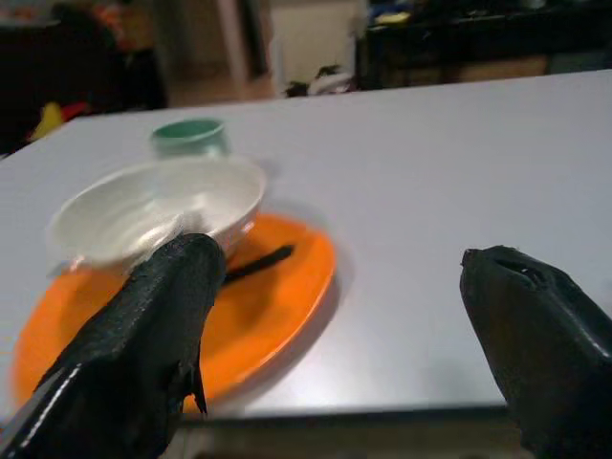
depth to pixel (333, 328) (millimetres): 267
Euclidean pixel (27, 361)–pixel (238, 236) (millimetres): 155
depth to pixel (268, 364) (millimetres): 246
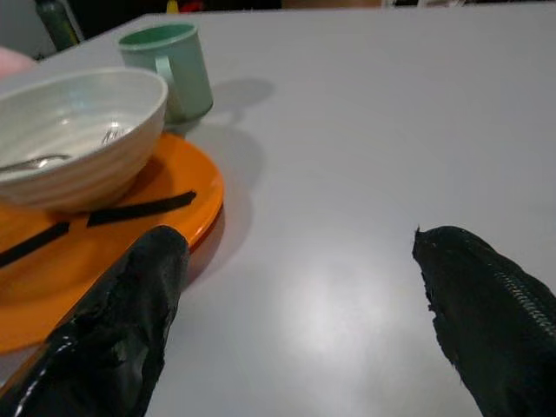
depth to pixel (152, 67) (millimetres): 317
Euclidean pixel (394, 347)–pixel (155, 232) (millimetres): 126
depth to pixel (394, 347) (millimetres): 164
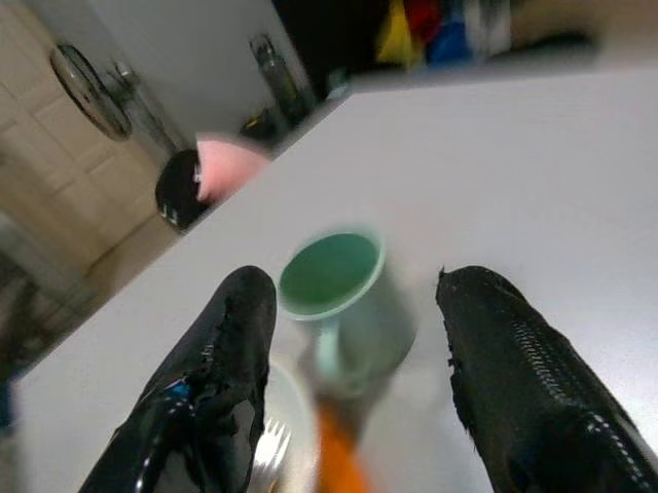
depth to pixel (614, 338) (millimetres): 273
Euclidean pixel (229, 310)–pixel (166, 252) (millimetres): 639
depth to pixel (434, 433) (millimetres): 270
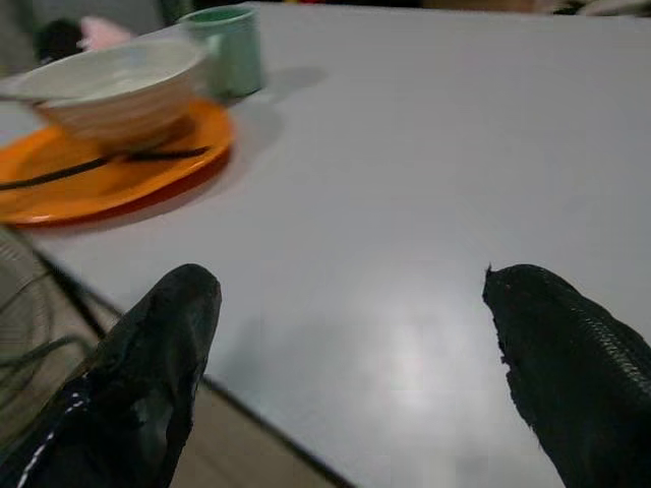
depth to pixel (208, 321) (millimetres): 93
Euclidean pixel (81, 406)–pixel (354, 433) (millimetres): 132
depth to pixel (406, 429) (millimetres): 167
